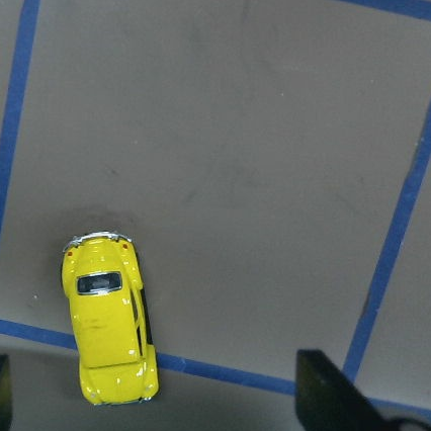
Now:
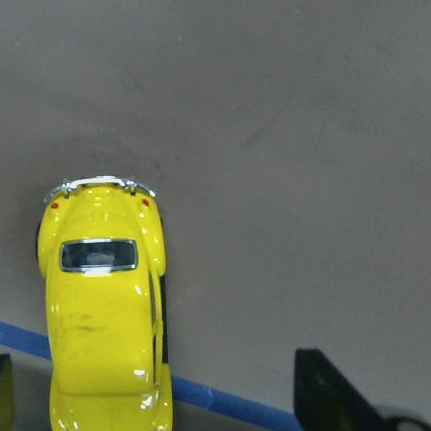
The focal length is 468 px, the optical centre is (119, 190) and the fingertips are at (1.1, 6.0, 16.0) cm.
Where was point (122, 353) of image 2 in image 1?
[118, 340]
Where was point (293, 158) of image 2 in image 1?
[217, 207]
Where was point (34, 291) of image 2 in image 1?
[63, 307]
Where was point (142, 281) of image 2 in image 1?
[126, 296]
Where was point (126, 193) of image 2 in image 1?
[113, 241]
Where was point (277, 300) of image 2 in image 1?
[219, 298]
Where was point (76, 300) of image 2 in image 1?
[88, 311]
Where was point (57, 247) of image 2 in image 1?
[73, 279]
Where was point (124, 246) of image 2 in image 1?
[114, 275]
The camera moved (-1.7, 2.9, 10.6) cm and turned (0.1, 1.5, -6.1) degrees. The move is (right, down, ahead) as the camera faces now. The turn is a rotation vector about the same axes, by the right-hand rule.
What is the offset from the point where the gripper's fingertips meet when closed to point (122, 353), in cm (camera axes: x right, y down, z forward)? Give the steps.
Same point in image 1: (118, 340)
Lens distortion: small
Without the rotation = (118, 340) rotated by (-0.1, -1.5, 6.1) degrees = (90, 339)
Parallax in x = 90 - 122 = -32 px
Pixels from centre = 90 - 119 = -29 px
Depth = (focal length * move right - pixels from centre * move ahead) / parallax = (468 * (-1.7) - (-29) * 10.6) / (-32) = (-795.6 - (-307.4)) / (-32) = -488.2 / (-32) = 15.3 cm
Right of the camera = (x - centre x) * depth / focal length = (122 - 119) * 15.3 / 468 = 0.1 cm
Down from the camera = (y - centre y) * depth / focal length = (353 - 190) * 15.3 / 468 = 5.3 cm
From the fingertips = (right, down, depth) - fingertips = (0.1, 5.3, 15.3) - (1.1, 6.0, 16.0) = (-1.0, -0.7, -0.7) cm
Between the fingers? yes
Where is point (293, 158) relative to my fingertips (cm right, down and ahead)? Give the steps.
Same point in image 1: (217, 207)
Lens distortion: small
Without the rotation = (217, 207) rotated by (-0.1, -1.5, 6.1) degrees = (202, 217)
Parallax in x = 202 - 293 = -91 px
Pixels from centre = 202 - 119 = 83 px
Depth = (focal length * move right - pixels from centre * move ahead) / parallax = (468 * (-1.7) - 83 * 10.6) / (-91) = (-795.6 - 879.8) / (-91) = -1675.4 / (-91) = 18.4 cm
Right of the camera = (x - centre x) * depth / focal length = (293 - 119) * 18.4 / 468 = 6.8 cm
Down from the camera = (y - centre y) * depth / focal length = (158 - 190) * 18.4 / 468 = -1.3 cm
From the fingertips = (right, down, depth) - fingertips = (6.8, -1.3, 18.4) - (1.1, 6.0, 16.0) = (5.7, -7.3, 2.4) cm
Between the fingers? no
